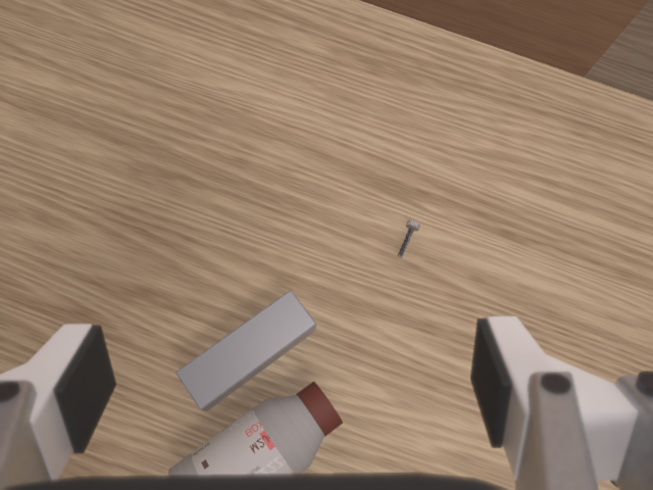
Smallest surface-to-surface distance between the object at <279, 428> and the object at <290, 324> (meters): 0.016 m
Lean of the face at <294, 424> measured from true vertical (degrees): 61 deg
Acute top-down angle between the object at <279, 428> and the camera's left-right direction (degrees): 36 deg
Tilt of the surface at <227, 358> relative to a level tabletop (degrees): 0 deg
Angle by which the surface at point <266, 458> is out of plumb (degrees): 79 deg
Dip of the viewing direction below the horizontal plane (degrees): 73 deg
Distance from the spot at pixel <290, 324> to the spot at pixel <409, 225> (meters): 0.112 m
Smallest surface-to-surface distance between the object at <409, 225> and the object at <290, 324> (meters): 0.076 m
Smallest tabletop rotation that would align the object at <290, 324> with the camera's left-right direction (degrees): 37 deg
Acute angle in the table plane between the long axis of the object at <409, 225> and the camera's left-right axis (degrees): 66 deg
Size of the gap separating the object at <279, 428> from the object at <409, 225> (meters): 0.103 m
